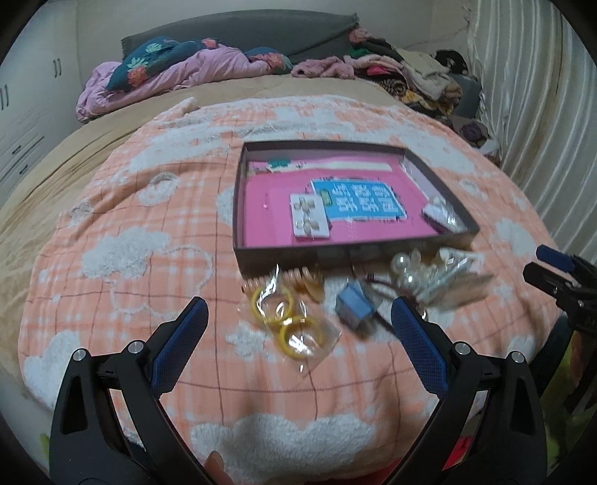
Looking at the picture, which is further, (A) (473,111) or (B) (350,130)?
(A) (473,111)

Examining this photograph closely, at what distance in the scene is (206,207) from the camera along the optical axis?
0.937 ft

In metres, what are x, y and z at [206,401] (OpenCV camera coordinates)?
(-0.074, 0.134, 0.141)

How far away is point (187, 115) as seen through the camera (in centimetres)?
58.9

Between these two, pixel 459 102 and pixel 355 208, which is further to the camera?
pixel 459 102

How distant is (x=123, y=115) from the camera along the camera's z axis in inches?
30.20

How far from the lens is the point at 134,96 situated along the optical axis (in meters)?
0.93

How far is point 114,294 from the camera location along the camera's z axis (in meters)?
0.19

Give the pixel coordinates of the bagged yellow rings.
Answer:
[287,317]

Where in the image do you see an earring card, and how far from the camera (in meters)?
(309,218), 0.259 meters

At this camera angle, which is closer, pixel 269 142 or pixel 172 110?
pixel 269 142

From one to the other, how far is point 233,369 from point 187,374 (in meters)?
0.04

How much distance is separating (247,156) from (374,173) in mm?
213

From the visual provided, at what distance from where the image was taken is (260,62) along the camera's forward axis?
115.7cm

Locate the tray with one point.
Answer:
[239, 209]

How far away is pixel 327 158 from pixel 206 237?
24.4 cm

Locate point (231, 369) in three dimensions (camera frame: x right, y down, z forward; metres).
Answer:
(-0.054, 0.109, 0.162)

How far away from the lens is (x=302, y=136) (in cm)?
45.2

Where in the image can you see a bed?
[149,209]

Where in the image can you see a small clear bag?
(442,218)

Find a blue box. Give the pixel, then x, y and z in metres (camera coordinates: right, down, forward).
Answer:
(353,308), at (0.043, 0.055, 0.168)

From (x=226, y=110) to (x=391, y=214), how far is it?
574 mm

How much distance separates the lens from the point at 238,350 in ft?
0.57
